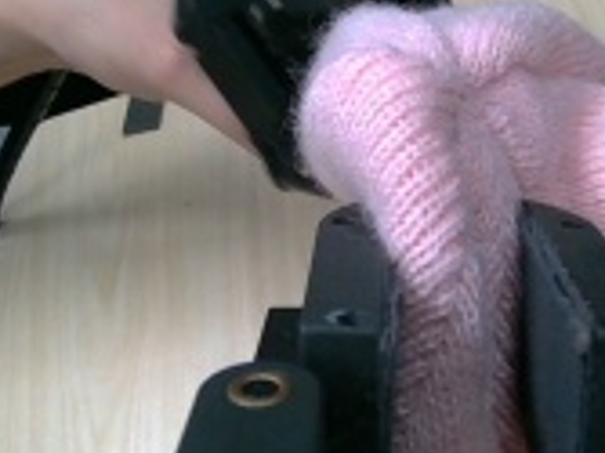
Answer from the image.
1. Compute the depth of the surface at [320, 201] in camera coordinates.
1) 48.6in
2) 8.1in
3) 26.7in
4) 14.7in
4
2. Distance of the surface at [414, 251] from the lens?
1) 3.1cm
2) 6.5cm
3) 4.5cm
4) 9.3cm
4
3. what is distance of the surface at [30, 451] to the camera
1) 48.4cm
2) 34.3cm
2
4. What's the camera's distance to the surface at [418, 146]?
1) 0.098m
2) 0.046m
1
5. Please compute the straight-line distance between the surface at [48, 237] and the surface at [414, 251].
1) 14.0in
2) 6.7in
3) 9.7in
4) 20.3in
1
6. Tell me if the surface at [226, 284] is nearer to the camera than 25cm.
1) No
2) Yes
1
